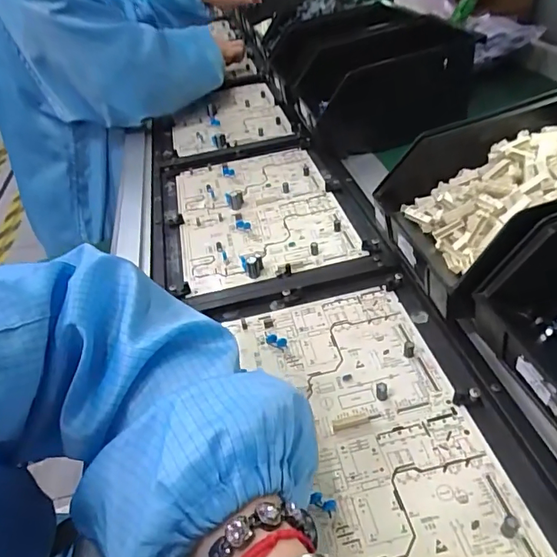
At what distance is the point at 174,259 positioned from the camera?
0.538 meters

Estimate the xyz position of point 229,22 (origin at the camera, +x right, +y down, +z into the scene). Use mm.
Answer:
(-145, -753, 1372)

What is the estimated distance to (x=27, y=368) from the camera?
0.774 ft

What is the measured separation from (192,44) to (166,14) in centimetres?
29.8

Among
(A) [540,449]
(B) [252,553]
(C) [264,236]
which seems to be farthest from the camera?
(C) [264,236]

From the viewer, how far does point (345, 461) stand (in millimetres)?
327

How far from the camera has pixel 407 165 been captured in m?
0.448

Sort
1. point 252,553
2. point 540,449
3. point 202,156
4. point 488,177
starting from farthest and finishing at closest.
1. point 202,156
2. point 488,177
3. point 540,449
4. point 252,553

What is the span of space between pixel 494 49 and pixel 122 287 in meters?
0.756

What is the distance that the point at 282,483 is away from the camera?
0.724 feet

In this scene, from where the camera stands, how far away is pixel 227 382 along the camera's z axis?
24.5cm

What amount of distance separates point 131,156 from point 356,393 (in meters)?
0.640

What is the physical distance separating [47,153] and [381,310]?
0.686 meters

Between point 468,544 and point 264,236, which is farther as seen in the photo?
point 264,236

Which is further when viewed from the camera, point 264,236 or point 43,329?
point 264,236

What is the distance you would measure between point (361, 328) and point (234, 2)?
1.055 metres

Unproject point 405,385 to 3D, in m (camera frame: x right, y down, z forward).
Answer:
(0.100, 0.085, 0.369)

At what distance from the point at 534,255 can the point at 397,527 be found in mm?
200

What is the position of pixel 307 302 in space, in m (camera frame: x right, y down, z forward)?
(0.029, 0.023, 0.454)

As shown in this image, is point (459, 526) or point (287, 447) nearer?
point (287, 447)

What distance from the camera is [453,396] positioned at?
354 millimetres

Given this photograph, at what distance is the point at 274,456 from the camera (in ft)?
0.728

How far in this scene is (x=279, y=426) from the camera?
228 millimetres
